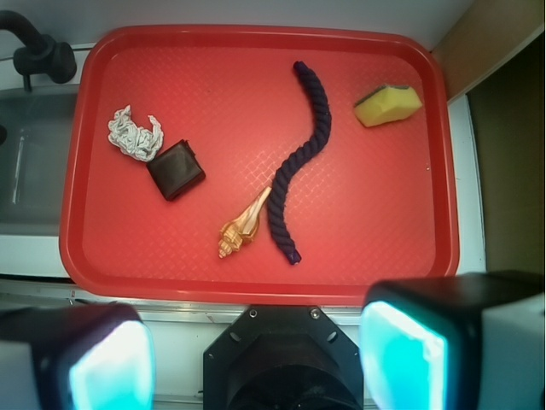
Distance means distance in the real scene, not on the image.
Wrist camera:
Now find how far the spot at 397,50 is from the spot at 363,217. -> ~8.1 inches
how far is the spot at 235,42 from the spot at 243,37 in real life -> ~0.4 inches
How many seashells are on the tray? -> One seashell.
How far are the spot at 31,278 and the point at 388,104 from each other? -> ~16.8 inches
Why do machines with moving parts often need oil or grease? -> Lubrication reduces friction between the parts, so they run smoothly and wear out more slowly.
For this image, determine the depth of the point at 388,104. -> ~11.3 inches
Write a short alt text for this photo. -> A red tray beside a sink holds a sponge, a dark twisted rope, a golden shell, a dark square item and a bundle of white cord.
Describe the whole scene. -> A red tray with a raised rim sits on a white surface next to a grey sink with a black tap. A few small items are spread out on it, including a dark rope, a shell and a sponge. Parts of a black gripper with bright bluish areas show along the bottom edge.
